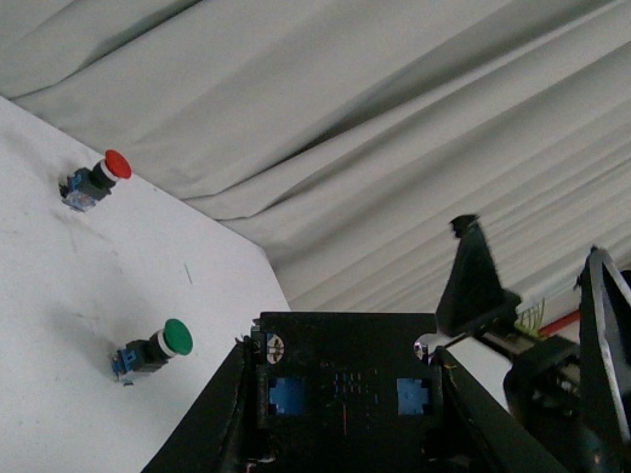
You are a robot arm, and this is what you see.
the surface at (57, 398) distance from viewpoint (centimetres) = 37.5
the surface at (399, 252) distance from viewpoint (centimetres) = 123.9
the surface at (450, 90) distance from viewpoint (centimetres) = 78.5
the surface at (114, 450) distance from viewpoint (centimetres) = 39.9
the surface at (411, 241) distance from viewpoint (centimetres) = 121.7
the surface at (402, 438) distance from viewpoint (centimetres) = 8.2
